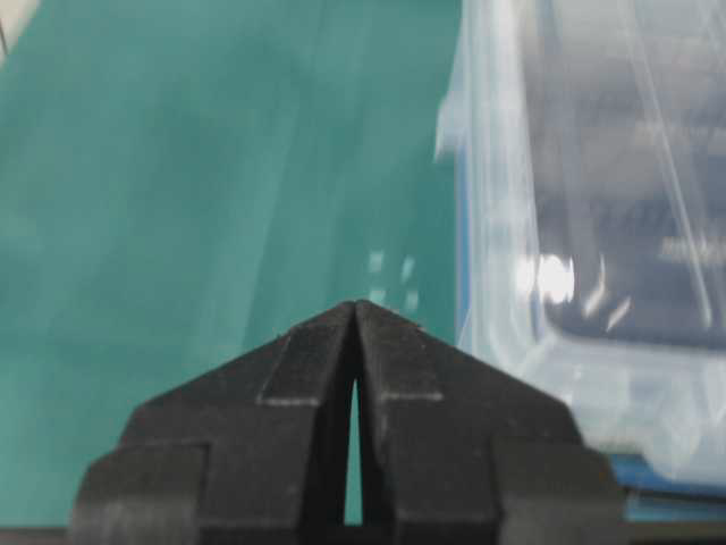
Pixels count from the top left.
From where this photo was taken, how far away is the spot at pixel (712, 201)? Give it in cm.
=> 33.5 centimetres
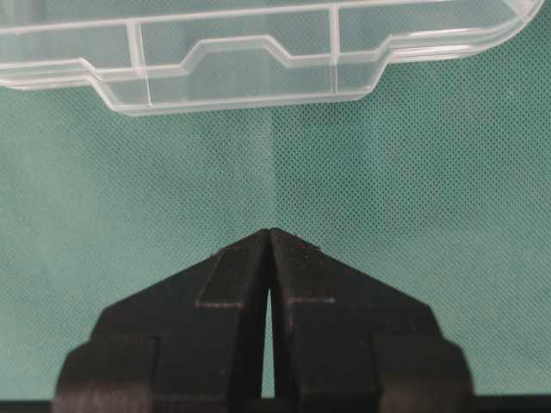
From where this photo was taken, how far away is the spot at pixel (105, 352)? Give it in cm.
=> 7.6 centimetres
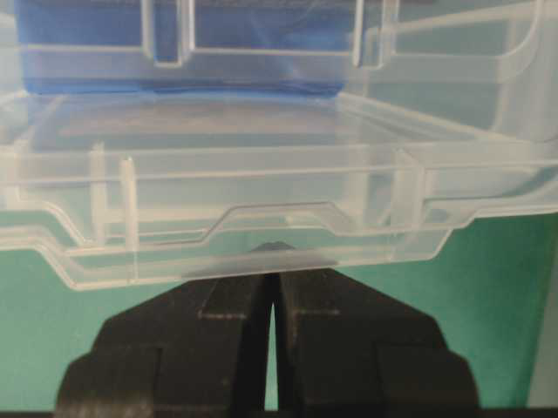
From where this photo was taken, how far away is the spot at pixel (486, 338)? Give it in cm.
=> 39.3 centimetres
